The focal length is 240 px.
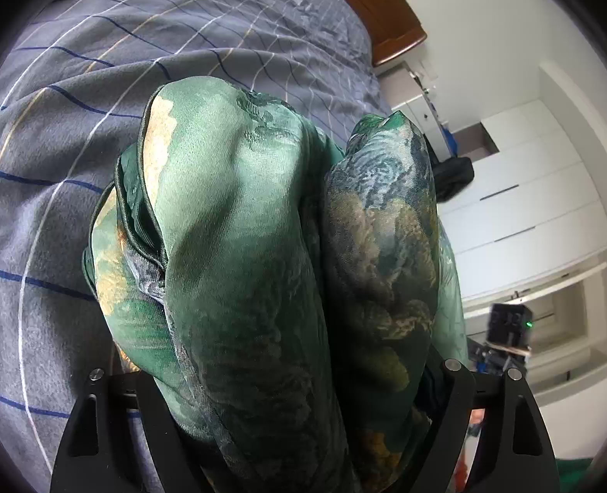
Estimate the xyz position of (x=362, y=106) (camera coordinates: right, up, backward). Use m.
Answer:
(0.152, 0.364, -0.532)

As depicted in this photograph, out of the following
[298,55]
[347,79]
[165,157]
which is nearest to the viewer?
[165,157]

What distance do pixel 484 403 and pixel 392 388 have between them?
0.138 feet

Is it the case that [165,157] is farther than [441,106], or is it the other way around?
[441,106]

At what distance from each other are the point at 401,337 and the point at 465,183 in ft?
8.236

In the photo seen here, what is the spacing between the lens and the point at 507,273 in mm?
1629

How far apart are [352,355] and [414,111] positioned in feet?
6.197

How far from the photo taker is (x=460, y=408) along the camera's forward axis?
0.052 m

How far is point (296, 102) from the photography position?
0.248 metres

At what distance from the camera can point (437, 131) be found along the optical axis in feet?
5.258

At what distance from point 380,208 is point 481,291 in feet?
8.015

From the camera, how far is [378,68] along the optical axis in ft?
4.929

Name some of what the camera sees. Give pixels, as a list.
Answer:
- bed (74, 132)
- garment (248, 248)

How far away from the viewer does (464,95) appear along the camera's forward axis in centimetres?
162.3

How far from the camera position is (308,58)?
1.188 feet

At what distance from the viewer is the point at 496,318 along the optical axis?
271 mm

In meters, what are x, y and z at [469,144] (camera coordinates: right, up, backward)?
(1.958, 1.231, -2.134)

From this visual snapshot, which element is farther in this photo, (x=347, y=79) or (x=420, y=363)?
(x=347, y=79)
